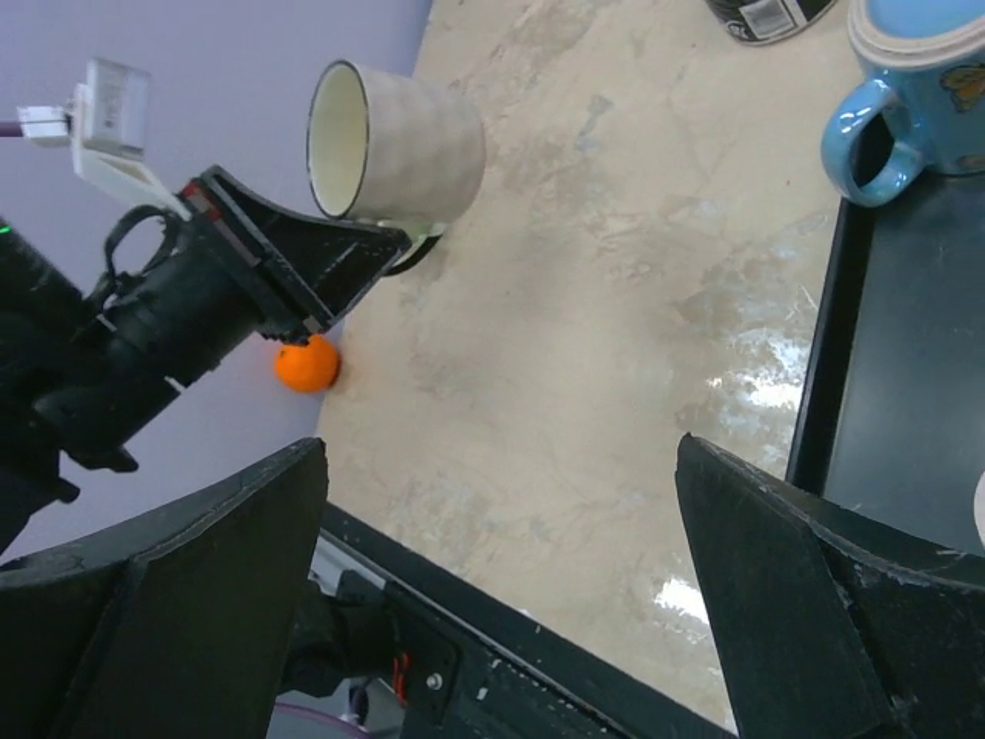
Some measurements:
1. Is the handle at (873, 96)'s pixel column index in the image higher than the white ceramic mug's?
yes
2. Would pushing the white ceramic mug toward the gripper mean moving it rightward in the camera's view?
yes
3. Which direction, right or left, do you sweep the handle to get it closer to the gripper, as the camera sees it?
left
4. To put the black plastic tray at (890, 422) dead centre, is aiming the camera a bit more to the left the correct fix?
no
